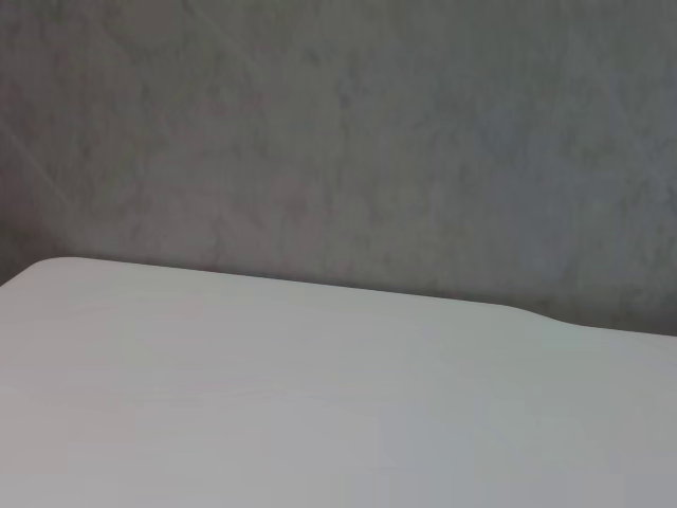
Q1. How far is the surface at 440,72 from me, looking through this camera?
A1. Approximately 471 mm.

Q2. please estimate depth for the grey wall at 339,138
A2. Approximately 494 mm.

Q3. Checking: how far is the surface at 237,216 from my camera right now?
A3. Approximately 523 mm.

Q4. From this vantage point, how far off is the surface at 498,108?
A4. Approximately 476 mm.

Q5. How far from the camera would you say the surface at 93,24 is?
A5. Approximately 483 mm.

Q6. Where along the depth axis is the surface at 542,219, counting from the camera?
A6. Approximately 500 mm.

